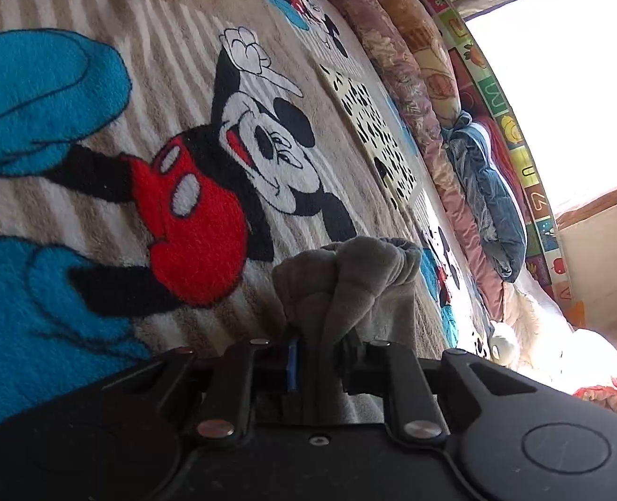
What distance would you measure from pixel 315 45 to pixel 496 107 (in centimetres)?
106.5

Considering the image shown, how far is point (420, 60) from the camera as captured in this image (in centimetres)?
98.3

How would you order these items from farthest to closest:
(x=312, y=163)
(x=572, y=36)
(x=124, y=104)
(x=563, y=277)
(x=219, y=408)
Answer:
(x=563, y=277) > (x=572, y=36) > (x=312, y=163) > (x=124, y=104) > (x=219, y=408)

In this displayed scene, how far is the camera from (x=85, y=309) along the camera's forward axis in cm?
10.5

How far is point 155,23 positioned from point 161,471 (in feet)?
0.836

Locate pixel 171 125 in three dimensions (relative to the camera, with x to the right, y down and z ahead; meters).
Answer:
(-0.077, -0.069, 0.178)

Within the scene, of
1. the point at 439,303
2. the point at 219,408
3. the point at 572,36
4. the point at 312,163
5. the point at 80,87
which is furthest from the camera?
the point at 572,36

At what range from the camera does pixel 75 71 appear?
12.7 centimetres

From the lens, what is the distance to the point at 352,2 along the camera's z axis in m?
0.908

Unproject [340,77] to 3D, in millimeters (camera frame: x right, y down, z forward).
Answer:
(52, -295, 547)

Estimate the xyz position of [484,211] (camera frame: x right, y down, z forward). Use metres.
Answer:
(0.557, -0.123, 1.017)

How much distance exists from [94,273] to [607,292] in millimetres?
1954

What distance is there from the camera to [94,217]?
0.123 meters

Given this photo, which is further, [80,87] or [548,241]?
[548,241]

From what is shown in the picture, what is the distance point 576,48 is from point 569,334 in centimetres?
120.0

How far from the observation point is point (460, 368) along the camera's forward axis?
8.2cm

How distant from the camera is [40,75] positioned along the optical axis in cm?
10.9

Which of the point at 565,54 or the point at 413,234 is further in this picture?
the point at 565,54

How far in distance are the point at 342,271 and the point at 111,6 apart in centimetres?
21.5

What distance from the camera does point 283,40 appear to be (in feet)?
1.285

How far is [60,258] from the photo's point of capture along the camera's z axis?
102mm

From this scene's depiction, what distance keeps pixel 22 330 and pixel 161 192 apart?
93 millimetres

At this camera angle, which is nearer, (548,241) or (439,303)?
(439,303)
